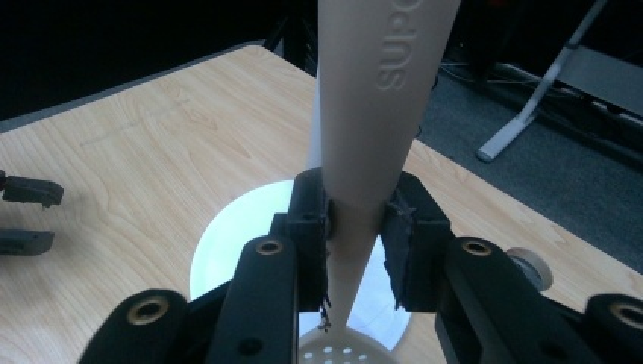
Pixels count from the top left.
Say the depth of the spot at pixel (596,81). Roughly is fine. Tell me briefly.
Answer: Somewhere near 46 in.
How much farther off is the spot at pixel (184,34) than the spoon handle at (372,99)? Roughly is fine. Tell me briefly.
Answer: Looks like 51 in.
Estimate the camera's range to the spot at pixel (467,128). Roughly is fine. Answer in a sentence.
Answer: The spot at pixel (467,128) sits about 54 in away.
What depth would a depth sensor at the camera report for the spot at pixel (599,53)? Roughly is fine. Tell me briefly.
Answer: About 44 in from the camera.
